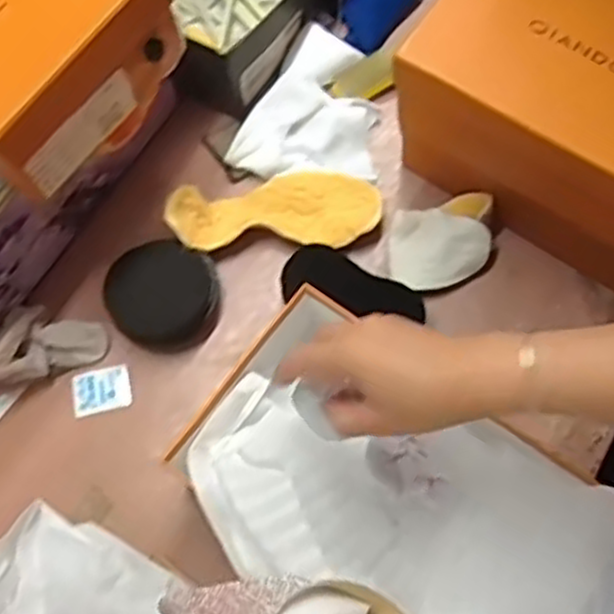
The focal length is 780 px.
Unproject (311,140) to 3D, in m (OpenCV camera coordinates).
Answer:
(0.004, -0.160, 0.738)

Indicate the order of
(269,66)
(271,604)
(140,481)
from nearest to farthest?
(271,604), (140,481), (269,66)

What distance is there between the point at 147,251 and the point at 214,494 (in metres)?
0.24

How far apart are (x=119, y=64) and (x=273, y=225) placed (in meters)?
0.20

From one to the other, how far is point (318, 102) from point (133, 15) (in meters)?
0.23

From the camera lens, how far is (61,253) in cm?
72.5

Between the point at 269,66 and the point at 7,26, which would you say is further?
the point at 269,66

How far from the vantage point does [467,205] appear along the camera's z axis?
0.68 meters

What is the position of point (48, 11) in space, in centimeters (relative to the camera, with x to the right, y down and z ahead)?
(-17.7, -20.3, 53.3)

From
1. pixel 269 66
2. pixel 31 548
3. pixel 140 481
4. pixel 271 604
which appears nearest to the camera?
pixel 271 604

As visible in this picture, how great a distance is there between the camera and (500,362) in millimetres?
454

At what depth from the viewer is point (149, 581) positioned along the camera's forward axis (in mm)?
538

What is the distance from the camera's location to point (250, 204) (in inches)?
28.14

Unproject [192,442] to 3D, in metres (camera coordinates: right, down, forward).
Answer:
(-0.080, 0.094, 0.570)

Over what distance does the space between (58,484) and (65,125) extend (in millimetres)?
290

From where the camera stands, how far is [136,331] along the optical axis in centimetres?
67.8

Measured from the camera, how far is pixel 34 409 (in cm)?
67.9

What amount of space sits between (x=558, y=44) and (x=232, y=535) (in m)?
0.41

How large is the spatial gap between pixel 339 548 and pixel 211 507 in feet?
0.29

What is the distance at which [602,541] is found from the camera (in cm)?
52.7

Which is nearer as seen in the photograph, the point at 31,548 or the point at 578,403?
the point at 578,403

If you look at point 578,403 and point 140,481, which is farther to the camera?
point 140,481

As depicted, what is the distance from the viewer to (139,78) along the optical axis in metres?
0.58
